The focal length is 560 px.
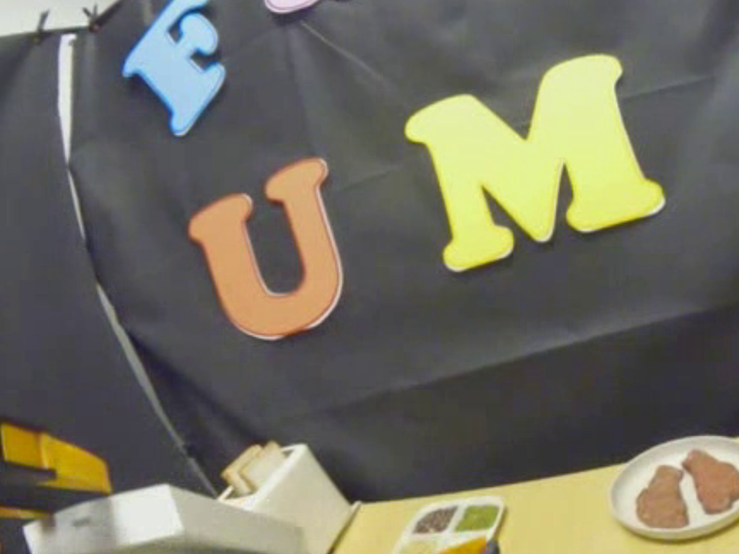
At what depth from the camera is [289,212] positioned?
998 mm

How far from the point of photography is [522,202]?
2.734ft

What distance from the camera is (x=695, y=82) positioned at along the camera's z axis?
0.689 metres

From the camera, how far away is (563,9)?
2.542ft

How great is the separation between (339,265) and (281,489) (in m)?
0.427

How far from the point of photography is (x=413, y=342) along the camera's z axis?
3.032ft

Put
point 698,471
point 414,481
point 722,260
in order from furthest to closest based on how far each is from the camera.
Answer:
point 414,481 > point 722,260 > point 698,471

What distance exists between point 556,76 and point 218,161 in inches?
25.51

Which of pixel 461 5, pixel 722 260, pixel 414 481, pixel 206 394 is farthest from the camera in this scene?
pixel 206 394

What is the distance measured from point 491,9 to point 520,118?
238mm

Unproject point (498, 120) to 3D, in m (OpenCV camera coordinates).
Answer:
(0.188, -0.287, 0.842)

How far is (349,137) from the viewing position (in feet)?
3.124

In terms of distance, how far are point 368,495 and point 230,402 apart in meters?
0.349

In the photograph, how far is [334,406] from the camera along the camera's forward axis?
1000 millimetres

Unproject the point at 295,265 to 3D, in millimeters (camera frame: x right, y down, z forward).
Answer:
(-138, -24, 1000)

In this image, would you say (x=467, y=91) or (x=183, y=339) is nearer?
(x=467, y=91)

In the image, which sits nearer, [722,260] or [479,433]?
[722,260]

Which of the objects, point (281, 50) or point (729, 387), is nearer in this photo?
point (729, 387)

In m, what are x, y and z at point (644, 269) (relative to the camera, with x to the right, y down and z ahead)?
(0.407, -0.018, 0.747)

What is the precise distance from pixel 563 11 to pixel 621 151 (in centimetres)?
29.8

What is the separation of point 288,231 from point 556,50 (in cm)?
56.9

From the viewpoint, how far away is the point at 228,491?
0.834 meters

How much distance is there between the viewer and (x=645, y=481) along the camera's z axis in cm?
61.9
